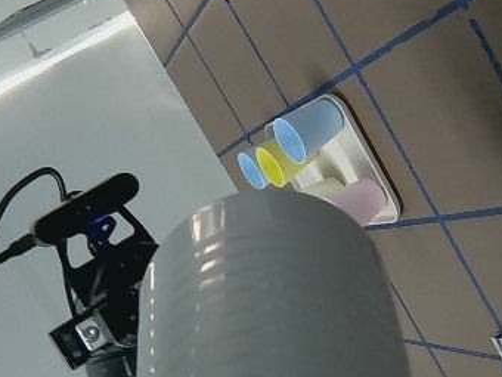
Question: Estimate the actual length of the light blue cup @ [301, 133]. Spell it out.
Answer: ten centimetres

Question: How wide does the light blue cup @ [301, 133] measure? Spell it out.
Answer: six centimetres

